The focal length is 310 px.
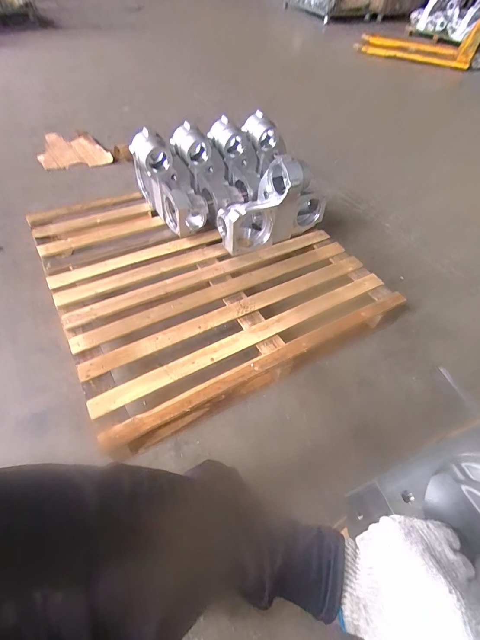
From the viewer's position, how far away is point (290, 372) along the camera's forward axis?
1.111 metres

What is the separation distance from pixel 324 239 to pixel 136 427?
1.037 m

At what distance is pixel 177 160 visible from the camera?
1.177 meters

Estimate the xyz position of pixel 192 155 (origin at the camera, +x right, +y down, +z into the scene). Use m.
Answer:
(-0.192, -0.660, 1.259)

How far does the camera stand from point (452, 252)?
1.515 metres

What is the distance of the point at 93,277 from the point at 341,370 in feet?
3.183

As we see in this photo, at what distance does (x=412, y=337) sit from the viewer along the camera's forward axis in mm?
1202

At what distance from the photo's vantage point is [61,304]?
104.7 cm

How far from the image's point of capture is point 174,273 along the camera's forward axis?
46.11 inches

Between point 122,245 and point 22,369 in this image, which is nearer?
point 22,369

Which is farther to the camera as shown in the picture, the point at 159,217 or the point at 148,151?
the point at 159,217

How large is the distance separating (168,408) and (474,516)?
669 millimetres

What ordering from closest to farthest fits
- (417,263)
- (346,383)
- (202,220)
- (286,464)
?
1. (286,464)
2. (346,383)
3. (202,220)
4. (417,263)

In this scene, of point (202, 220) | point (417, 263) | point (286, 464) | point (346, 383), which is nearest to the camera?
point (286, 464)

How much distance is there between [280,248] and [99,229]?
2.492 feet

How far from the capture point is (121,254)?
1218 mm

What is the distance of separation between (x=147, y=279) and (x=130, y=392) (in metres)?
0.445

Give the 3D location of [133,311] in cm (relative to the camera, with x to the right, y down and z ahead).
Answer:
(-36.8, -3.1, 108.2)

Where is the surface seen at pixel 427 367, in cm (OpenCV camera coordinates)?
(67.3, 17.0, 112.1)

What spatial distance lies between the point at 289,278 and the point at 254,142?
580mm

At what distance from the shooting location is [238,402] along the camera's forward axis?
1.029 m

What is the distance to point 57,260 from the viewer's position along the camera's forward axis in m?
1.212

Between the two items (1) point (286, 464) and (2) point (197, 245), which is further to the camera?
(2) point (197, 245)
